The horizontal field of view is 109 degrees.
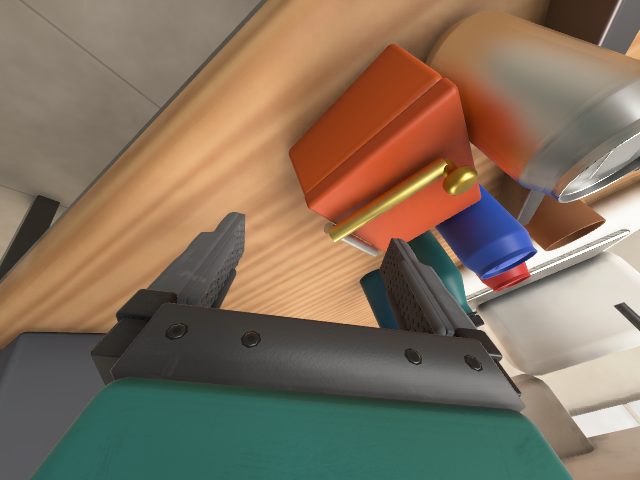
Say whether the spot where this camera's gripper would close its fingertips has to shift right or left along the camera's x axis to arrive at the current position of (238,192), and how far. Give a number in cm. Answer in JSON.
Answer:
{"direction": "left", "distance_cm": 6.3}

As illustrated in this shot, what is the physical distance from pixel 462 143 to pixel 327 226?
9.0cm

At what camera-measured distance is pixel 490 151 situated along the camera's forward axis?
11.7 cm

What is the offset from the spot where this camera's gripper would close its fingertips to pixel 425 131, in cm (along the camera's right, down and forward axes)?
(5.3, -5.5, -4.3)

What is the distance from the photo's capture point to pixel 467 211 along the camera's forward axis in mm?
189

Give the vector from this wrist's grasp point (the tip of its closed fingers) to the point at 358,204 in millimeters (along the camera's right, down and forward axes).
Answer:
(26, -25, -10)

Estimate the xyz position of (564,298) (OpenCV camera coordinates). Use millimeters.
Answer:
(636, 152, 594)

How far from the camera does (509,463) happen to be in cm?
4.4

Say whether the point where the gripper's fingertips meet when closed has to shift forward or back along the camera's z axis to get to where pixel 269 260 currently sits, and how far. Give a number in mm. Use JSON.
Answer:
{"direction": "forward", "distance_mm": 122}

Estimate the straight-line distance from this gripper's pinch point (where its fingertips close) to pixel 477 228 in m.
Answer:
0.13

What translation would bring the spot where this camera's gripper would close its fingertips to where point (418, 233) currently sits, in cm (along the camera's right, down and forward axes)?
(8.9, -0.9, 4.9)

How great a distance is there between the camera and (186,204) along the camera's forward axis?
17.6 cm

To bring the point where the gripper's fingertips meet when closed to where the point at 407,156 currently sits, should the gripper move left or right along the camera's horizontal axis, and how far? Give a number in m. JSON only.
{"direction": "right", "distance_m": 0.048}

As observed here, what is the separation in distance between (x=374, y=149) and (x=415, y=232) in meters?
0.11

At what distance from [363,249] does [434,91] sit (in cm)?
11.2

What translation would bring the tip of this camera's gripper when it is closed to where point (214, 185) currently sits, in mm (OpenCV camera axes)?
(-77, -43, 16)

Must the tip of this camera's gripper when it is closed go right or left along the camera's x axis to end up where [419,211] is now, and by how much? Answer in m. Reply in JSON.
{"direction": "right", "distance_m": 0.077}

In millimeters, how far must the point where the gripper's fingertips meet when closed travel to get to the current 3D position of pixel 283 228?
90

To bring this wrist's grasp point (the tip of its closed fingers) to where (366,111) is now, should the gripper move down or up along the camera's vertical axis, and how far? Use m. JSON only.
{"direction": "up", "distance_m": 0.073}

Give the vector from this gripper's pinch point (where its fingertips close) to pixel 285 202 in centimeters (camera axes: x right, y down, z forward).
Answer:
(-2.9, -3.7, 5.3)
